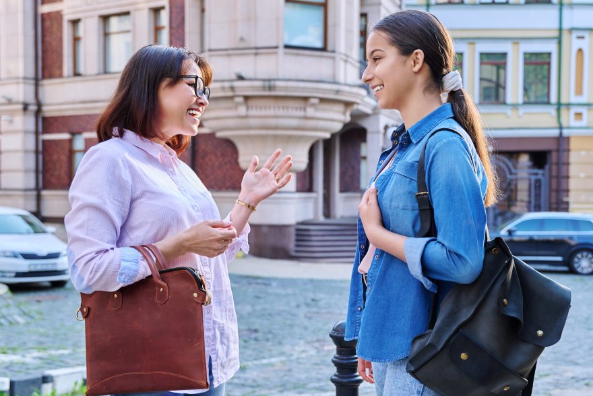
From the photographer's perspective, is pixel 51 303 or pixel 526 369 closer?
pixel 526 369

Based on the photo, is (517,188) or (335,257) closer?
(335,257)

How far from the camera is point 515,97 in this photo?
27671 mm

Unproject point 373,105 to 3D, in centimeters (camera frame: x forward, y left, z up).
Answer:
(2247, -236, 283)

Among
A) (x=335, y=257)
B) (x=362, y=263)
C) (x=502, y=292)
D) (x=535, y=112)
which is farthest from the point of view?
(x=535, y=112)

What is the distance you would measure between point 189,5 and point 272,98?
464 centimetres

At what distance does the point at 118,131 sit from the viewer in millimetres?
2628

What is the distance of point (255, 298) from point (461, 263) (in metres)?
10.7

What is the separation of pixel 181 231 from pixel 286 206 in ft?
55.7

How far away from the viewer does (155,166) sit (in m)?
2.65

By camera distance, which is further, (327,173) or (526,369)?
(327,173)

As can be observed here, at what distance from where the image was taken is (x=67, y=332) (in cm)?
913

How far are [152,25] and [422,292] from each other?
21.5 m

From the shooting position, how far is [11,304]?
10.1 meters

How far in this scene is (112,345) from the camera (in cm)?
236

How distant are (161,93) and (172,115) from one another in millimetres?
89

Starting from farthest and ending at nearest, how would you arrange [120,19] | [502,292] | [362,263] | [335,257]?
[120,19]
[335,257]
[362,263]
[502,292]

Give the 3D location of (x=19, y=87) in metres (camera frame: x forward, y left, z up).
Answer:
(24.63, 9.28, 3.70)

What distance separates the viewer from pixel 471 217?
2.20 m

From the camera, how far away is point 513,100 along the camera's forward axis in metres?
27.7

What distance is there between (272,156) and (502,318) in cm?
128

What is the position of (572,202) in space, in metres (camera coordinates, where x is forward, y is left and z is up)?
(26.78, -10.11, -0.15)

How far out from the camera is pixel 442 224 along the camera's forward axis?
2211mm
